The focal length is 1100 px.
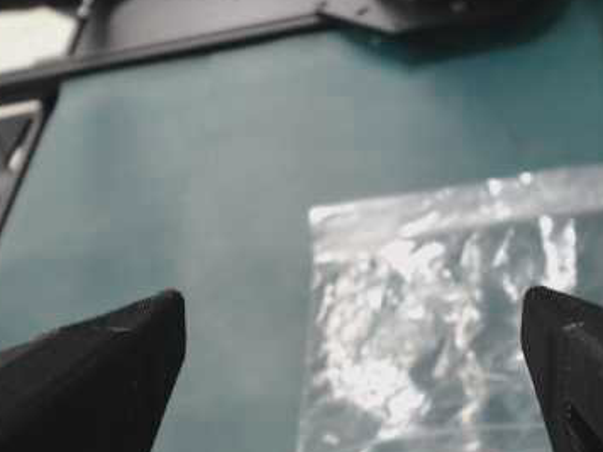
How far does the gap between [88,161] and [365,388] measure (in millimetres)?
299

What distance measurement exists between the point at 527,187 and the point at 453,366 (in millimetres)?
136

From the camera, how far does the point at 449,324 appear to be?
536 millimetres

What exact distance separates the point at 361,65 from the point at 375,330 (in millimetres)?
255

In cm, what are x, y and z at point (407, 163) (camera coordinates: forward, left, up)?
(64.7, -6.2, 3.7)

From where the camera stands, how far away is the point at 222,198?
26.17 inches

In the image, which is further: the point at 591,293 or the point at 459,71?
the point at 459,71

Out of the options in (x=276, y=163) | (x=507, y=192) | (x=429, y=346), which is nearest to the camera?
(x=429, y=346)

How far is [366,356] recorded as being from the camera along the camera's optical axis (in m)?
0.531

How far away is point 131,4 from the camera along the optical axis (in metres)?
0.897

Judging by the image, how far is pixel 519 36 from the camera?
72.4cm

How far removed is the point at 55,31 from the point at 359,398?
20.00 inches

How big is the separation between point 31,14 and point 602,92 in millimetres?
502

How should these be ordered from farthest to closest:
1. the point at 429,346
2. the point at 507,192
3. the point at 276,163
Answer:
the point at 276,163, the point at 507,192, the point at 429,346

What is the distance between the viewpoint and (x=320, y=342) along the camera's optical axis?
549 millimetres

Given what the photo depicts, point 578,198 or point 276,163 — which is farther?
point 276,163

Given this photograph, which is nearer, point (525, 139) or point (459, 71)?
point (525, 139)

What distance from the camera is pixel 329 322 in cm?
55.9

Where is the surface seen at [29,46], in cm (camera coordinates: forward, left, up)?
(89.3, 21.6, 14.3)

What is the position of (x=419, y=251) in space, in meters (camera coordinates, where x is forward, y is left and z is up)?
(0.583, -0.063, -0.013)

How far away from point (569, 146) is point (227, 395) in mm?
243

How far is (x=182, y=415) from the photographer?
1.754ft

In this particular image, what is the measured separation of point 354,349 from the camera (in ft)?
1.765
